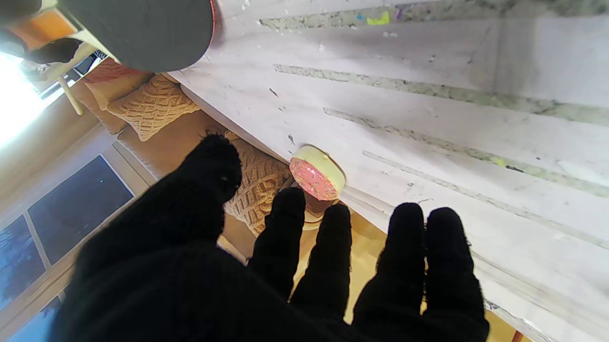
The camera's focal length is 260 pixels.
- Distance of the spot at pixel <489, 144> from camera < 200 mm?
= yes
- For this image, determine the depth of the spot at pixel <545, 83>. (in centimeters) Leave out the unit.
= 10.2
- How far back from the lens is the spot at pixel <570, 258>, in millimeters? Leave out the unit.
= 168
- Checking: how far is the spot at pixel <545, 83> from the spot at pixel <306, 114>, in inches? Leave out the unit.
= 7.5
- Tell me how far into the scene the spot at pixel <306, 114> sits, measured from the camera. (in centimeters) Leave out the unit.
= 26.8
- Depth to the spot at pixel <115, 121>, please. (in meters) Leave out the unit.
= 0.742
